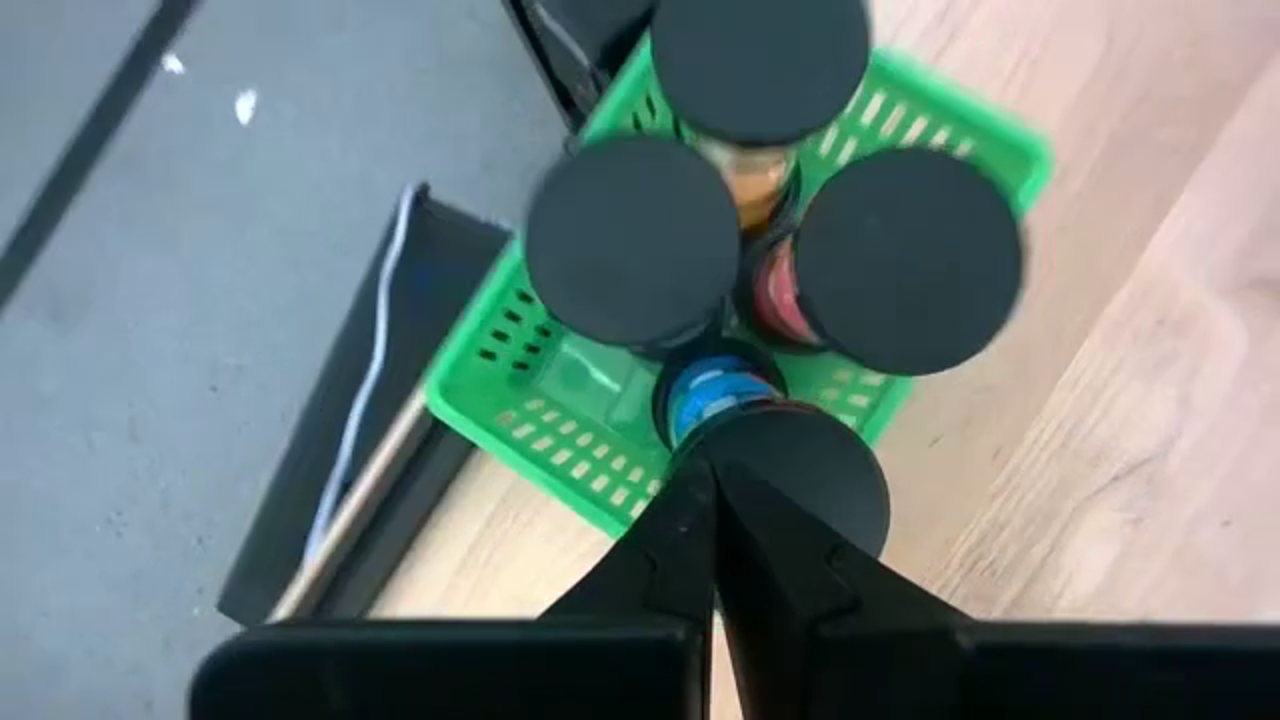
### Would a 8 centimetres slot accommodate the black-lidded jars near (631, 239) widthwise? Return a boolean.
true

